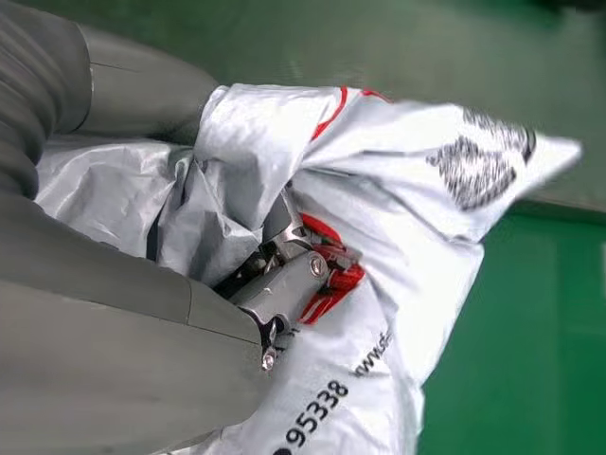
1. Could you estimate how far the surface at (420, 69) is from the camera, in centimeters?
21.1
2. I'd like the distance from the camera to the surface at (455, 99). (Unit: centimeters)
21.5
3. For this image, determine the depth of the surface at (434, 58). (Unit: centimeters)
21.3
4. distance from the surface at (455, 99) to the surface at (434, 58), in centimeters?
2.4
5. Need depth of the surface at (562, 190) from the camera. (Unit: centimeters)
23.5
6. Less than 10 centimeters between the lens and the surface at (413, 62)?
No
